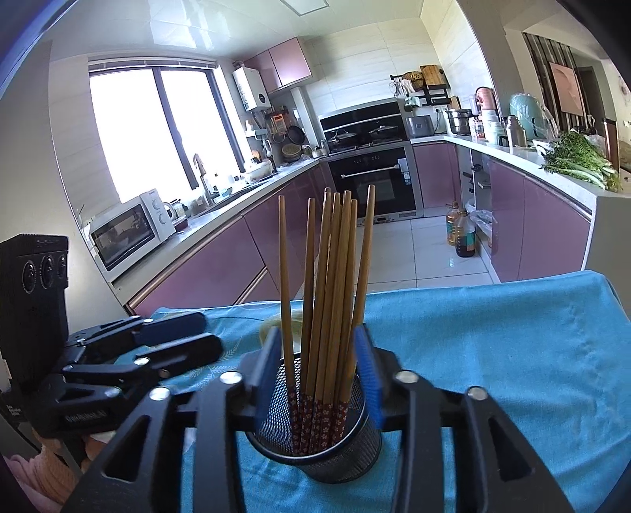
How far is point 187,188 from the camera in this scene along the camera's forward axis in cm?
158.8

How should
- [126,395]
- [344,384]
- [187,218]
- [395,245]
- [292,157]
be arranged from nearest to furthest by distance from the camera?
[126,395]
[344,384]
[187,218]
[395,245]
[292,157]

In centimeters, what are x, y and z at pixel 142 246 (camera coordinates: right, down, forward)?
(-72.0, -10.8, 80.7)

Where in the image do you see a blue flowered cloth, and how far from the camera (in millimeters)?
(492,355), 197 millimeters

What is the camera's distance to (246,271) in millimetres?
1151

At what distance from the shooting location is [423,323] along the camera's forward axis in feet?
0.873

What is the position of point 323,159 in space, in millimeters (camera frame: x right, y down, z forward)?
(68, -1110, 2192)

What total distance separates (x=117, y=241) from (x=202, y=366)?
36.94 inches

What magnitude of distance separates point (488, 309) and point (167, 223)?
3.802ft

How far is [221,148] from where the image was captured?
1967mm

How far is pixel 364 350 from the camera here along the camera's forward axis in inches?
3.83

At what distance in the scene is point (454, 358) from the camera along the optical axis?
0.217 m

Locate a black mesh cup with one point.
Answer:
(316, 458)

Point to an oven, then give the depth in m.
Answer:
(375, 177), 2.141 m

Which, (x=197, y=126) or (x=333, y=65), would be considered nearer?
(x=197, y=126)

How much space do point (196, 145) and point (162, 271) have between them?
1506mm

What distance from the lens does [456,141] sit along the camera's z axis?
1356 mm

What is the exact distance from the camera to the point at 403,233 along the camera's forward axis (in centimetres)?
207.5

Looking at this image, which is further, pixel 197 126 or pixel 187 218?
pixel 197 126

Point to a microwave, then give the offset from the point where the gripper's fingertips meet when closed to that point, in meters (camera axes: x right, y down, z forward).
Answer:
(130, 229), offset (-0.757, -0.215, 0.628)

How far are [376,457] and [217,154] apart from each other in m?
2.374
